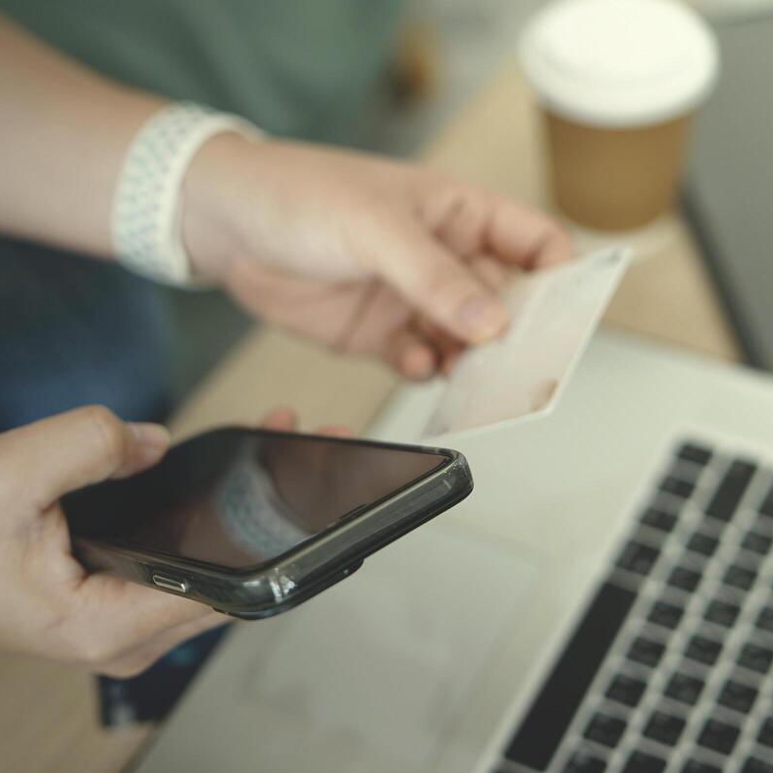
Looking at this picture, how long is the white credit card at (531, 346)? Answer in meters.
It measures roughly 0.095 m.
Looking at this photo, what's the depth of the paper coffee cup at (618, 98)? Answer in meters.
Close to 0.631 m.
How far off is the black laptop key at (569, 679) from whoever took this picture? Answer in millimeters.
556 mm, roughly.
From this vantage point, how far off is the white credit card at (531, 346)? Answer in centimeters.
53.1 cm from the camera.
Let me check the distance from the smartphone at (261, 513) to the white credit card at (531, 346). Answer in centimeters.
11.9 cm or so.
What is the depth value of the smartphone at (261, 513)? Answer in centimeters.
Around 46.3 cm.
